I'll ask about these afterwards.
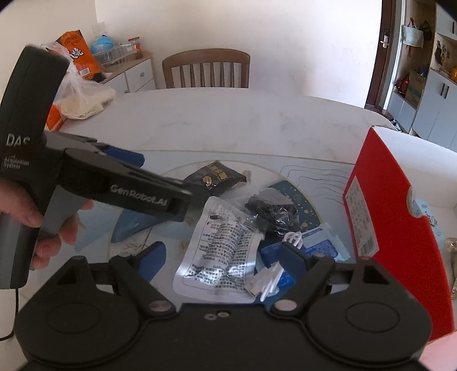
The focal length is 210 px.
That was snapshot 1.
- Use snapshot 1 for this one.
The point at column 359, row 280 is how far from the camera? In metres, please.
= 0.065
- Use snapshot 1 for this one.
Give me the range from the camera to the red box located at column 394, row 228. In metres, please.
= 0.131
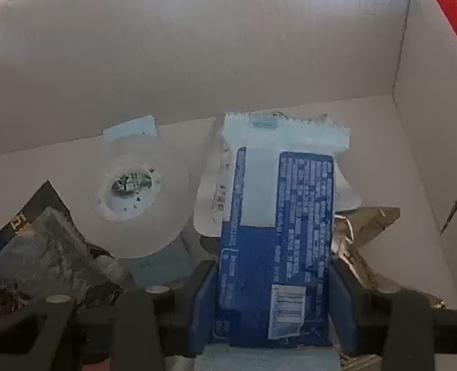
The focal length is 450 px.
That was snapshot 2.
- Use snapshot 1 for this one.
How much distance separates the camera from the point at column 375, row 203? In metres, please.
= 0.165
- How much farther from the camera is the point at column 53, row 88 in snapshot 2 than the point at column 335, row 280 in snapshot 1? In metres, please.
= 0.155
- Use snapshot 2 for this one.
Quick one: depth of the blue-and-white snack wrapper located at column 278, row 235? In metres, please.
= 0.132
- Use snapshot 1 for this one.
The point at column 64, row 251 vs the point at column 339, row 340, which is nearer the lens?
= point at column 339, row 340
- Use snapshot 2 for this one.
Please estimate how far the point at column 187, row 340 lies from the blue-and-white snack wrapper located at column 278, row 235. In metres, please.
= 0.050
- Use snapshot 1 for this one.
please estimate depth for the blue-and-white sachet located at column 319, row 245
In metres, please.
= 0.191
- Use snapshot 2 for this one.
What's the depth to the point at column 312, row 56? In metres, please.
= 0.237
